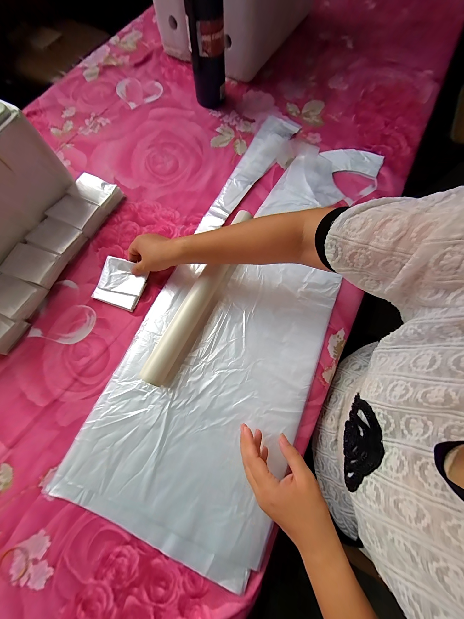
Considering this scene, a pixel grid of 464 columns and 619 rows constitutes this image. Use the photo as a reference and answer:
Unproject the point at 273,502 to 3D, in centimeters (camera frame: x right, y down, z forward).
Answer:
(4.6, 21.5, 23.5)

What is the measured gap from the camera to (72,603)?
0.28 m

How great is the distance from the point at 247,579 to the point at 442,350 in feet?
1.27

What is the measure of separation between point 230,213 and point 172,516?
21.09 inches

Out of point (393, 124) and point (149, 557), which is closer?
point (149, 557)

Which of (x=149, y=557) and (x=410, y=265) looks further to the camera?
(x=149, y=557)

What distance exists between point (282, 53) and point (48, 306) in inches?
34.60

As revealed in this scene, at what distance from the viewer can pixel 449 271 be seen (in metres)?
0.18

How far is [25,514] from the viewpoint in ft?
0.99

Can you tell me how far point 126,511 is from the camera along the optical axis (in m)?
0.31

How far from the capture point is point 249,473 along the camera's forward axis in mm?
260

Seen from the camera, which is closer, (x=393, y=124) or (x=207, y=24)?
(x=207, y=24)

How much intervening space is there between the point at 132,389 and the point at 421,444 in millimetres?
377

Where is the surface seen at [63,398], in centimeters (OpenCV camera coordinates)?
(-28.4, 14.9, 35.4)

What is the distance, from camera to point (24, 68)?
0.82 m

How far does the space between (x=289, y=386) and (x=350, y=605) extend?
22.2cm

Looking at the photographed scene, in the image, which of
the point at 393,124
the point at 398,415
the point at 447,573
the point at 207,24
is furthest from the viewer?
the point at 393,124

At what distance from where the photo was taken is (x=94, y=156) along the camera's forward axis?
496mm

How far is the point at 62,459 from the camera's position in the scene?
1.070 ft

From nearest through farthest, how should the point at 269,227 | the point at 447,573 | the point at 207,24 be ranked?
the point at 447,573 → the point at 269,227 → the point at 207,24

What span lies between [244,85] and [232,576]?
1006mm

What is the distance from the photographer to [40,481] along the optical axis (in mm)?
317

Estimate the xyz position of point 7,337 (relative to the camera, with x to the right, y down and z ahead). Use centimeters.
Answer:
(-38.9, 4.9, 36.5)
